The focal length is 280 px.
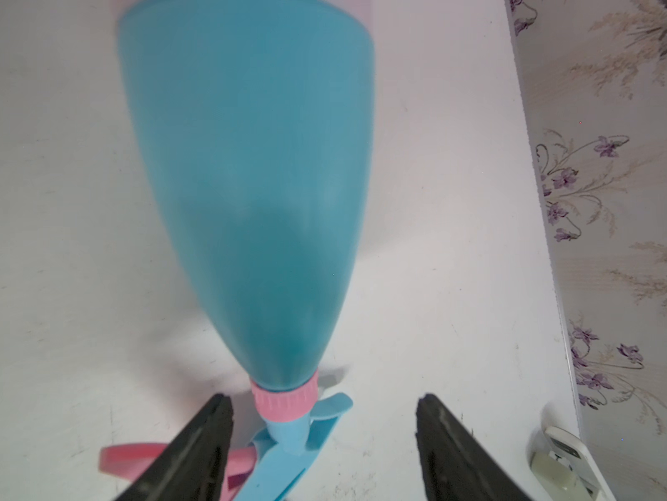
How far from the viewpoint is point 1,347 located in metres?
0.100

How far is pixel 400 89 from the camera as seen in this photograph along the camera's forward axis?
19.6 cm

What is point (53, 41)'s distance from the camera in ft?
0.359

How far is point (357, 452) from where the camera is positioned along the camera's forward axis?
0.562ft

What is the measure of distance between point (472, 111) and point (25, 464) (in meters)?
0.320

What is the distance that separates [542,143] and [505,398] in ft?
0.922

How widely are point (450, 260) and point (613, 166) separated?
0.242 meters

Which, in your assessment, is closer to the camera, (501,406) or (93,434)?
(93,434)

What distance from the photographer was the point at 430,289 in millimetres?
203

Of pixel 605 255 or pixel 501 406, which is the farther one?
pixel 605 255

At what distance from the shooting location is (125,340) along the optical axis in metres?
0.118

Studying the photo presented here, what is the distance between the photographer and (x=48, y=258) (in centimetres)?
10.7

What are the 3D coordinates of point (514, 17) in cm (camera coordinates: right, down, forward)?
(21.1, -25.5, 33.9)

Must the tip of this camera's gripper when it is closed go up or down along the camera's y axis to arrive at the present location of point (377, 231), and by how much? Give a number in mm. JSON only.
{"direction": "up", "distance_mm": 62}

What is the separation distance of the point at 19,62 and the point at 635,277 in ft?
1.652

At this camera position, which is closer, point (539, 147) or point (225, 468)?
point (225, 468)

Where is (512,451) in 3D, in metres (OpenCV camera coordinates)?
(0.148, 0.156, 0.242)

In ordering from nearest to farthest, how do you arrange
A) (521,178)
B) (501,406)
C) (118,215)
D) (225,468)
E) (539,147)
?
(225,468), (118,215), (501,406), (521,178), (539,147)

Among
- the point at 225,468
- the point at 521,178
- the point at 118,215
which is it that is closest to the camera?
the point at 225,468

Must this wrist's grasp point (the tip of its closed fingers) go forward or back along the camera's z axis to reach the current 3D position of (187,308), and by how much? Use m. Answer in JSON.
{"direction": "forward", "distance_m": 0.034}

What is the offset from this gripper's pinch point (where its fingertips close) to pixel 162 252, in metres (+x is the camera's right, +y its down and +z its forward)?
(-0.075, -0.049, 0.030)

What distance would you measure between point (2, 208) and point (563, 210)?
0.474 m

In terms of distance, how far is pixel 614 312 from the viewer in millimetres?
339

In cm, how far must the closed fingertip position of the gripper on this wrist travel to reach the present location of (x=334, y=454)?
9.1

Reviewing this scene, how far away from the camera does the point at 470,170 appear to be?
0.228m

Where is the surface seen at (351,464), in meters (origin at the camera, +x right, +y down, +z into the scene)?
(0.010, 0.119, 0.169)

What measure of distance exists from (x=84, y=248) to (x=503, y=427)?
0.305 metres
